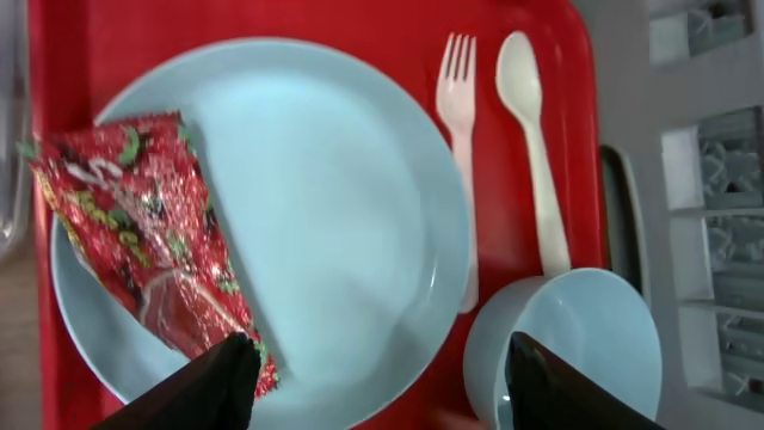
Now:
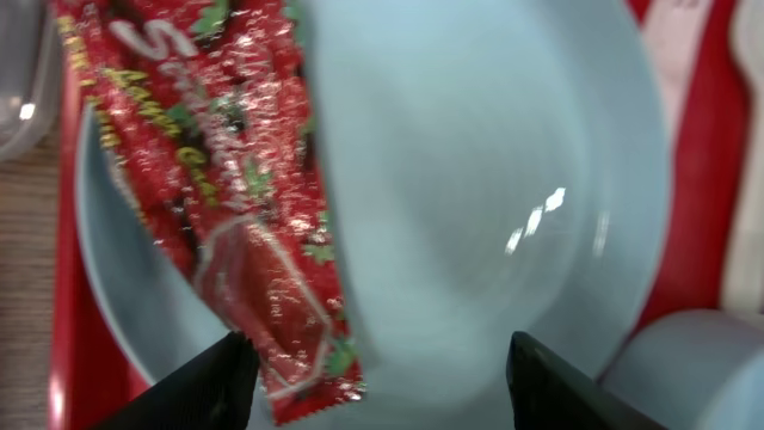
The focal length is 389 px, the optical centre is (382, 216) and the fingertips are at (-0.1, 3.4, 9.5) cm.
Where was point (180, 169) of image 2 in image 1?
[122, 247]
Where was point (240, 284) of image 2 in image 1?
[174, 316]
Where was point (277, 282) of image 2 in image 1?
[202, 311]
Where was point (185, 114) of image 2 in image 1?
[121, 212]
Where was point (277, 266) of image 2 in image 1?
[200, 301]
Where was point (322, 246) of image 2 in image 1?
[231, 281]
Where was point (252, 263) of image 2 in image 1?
[181, 301]
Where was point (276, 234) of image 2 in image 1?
[197, 279]
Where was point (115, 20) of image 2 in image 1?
[68, 164]
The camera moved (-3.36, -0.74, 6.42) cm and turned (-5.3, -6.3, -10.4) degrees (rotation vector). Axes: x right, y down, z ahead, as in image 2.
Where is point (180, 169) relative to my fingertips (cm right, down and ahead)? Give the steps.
In image 1: (122, 247)
Lens distortion: small
With the camera's turn undone = (122, 247) rotated by (5.3, 6.3, 10.4) degrees = (181, 169)
Shift in x = 181 - 180 = 1 px, too small to triangulate
Depth by eye: about 9.6 cm
Right of the camera = (x - centre x) * depth / focal length = (180 - 382) * 9.6 / 389 = -5.0 cm
Down from the camera = (y - centre y) * depth / focal length = (169 - 216) * 9.6 / 389 = -1.2 cm
From the fingertips = (right, down, depth) - fingertips = (-5.0, -1.2, 9.6) - (-0.1, 3.4, 9.5) = (-4.9, -4.6, 0.1) cm
Between the fingers? no
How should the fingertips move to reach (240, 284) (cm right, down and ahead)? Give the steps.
In image 1: (174, 316)
Lens distortion: small
With the camera's turn undone = (174, 316) rotated by (5.3, 6.3, 10.4) degrees = (218, 242)
Shift in y = 242 - 284 = -42 px
Pixels from centre = 242 - 216 = 26 px
Depth = (focal length * move down - pixels from centre * move ahead) / shift = (389 * (-0.74) - 26 * 6.42) / (-42) = (-287.86 - 166.92) / (-42) = -454.78 / (-42) = 10.8 cm
Right of the camera = (x - centre x) * depth / focal length = (240 - 382) * 10.8 / 389 = -3.9 cm
Down from the camera = (y - centre y) * depth / focal length = (284 - 216) * 10.8 / 389 = 1.9 cm
From the fingertips = (right, down, depth) - fingertips = (-3.9, 1.9, 10.8) - (-0.1, 3.4, 9.5) = (-3.8, -1.5, 1.3) cm
Between the fingers? no
